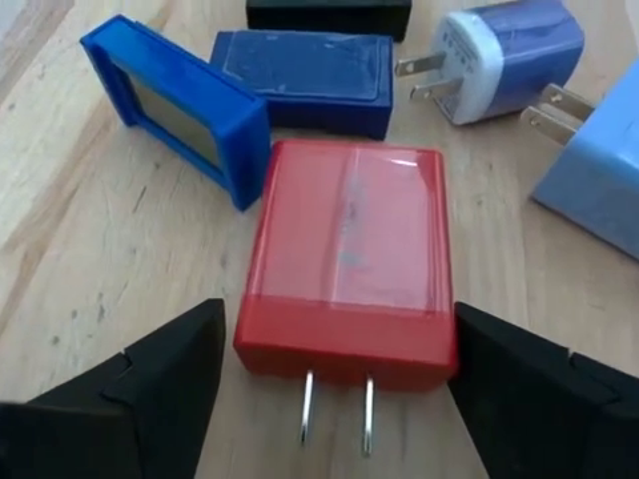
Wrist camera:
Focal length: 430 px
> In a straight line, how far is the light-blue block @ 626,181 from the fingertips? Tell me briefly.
approx 80 mm
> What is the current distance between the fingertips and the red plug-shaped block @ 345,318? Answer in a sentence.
I'd put it at 20 mm.
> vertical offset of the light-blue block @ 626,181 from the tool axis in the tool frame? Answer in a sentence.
Move the gripper 33 mm up.
